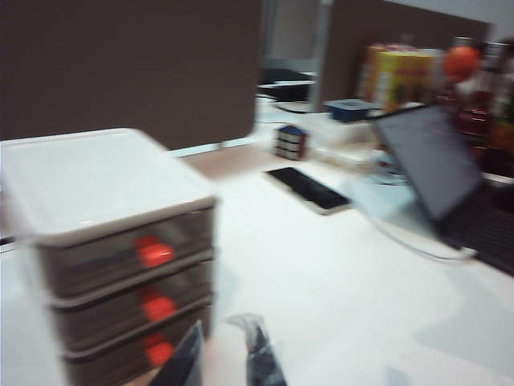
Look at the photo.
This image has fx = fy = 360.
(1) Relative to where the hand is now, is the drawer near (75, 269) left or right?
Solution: left
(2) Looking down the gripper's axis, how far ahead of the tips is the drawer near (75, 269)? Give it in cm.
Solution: about 11.8cm
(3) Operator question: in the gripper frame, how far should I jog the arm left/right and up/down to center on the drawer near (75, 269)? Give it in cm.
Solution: left by 11.4cm; down by 7.9cm
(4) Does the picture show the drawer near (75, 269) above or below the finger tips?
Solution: above
